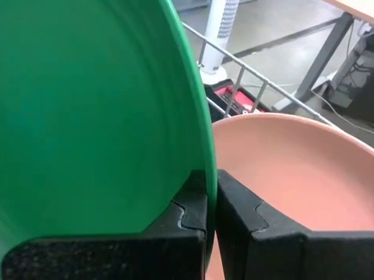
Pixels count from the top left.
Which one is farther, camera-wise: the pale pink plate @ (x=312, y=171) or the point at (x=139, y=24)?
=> I think the pale pink plate @ (x=312, y=171).
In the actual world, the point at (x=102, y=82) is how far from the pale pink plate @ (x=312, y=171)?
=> Approximately 13.4 centimetres.
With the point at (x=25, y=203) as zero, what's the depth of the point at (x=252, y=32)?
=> 235.3 centimetres farther.
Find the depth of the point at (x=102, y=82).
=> 12.4 centimetres or so.
